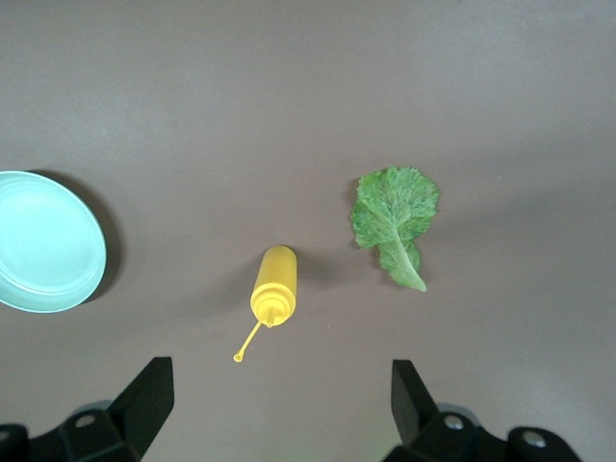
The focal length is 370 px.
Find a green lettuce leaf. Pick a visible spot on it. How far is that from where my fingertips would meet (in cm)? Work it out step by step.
Where the fingertips would meet: pixel (285, 368), depth ≈ 16.4 cm
Green lettuce leaf: pixel (393, 217), depth ≈ 48.6 cm
Forward = object depth − fingertip depth = 48.6 − 16.4 = 32.2 cm
Right of the fingertips ≈ 11.9 cm
Down from the fingertips ≈ -8.0 cm
Total distance = √(forward² + right² + down²) = √(32.2² + 11.9² + (-8.0)²) = 35.2 cm
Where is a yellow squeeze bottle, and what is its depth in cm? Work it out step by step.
Location: (274, 285)
Opposite edges: (249, 300), (293, 313)
Size in pixels = √((293 − 249)² + (313 − 300)²) = 46 px
Actual size ≈ 4.8 cm
Depth = focal length × actual size ÷ size in pixels = 370 × 4.8 ÷ 46 = 38.6 cm
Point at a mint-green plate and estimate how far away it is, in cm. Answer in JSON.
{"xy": [43, 242], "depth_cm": 51.0}
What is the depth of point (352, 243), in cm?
52.0
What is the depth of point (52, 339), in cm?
56.0
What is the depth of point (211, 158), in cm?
48.5
